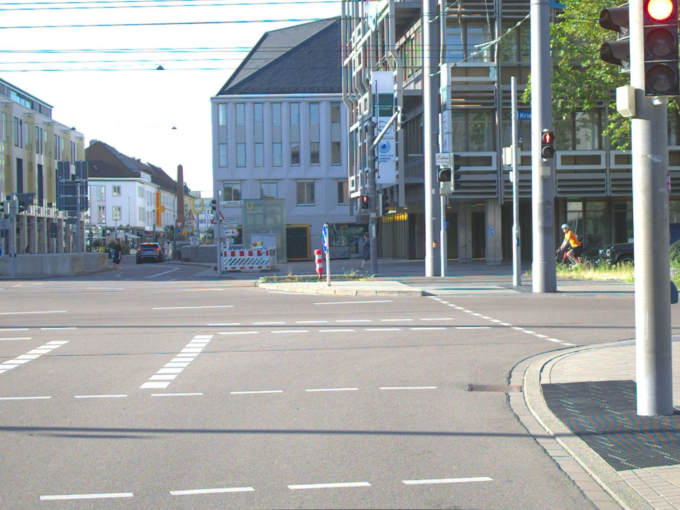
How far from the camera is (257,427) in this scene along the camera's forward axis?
36.7 ft

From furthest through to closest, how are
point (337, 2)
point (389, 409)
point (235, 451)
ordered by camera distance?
point (337, 2)
point (389, 409)
point (235, 451)

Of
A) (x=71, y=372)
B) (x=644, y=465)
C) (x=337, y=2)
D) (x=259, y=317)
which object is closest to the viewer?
(x=644, y=465)

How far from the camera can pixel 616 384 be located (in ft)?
45.1

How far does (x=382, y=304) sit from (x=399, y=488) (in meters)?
17.8

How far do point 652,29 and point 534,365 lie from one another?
4789cm

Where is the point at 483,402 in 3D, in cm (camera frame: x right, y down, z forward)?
(125, 127, 1269)

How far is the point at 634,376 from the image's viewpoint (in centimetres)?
1438

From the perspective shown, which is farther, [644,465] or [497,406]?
[497,406]

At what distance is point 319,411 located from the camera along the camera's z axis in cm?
1196

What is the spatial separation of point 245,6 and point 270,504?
27301 mm

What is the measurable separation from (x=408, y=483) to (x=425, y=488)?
7.0 inches

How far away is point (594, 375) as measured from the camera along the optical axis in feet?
47.9

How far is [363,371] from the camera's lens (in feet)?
49.7

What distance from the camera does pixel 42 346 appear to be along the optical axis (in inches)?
745

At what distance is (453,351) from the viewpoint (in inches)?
695

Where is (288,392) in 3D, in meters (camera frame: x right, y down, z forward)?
(-0.47, 1.25, 13.30)

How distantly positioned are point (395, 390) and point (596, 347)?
5.37 meters

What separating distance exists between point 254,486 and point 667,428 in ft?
12.4

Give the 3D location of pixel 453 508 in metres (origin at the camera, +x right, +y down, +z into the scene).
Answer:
(0.62, 1.37, 7.89)

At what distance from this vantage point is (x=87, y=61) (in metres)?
36.6

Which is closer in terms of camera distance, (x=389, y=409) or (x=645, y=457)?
(x=645, y=457)

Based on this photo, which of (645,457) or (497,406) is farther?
(497,406)
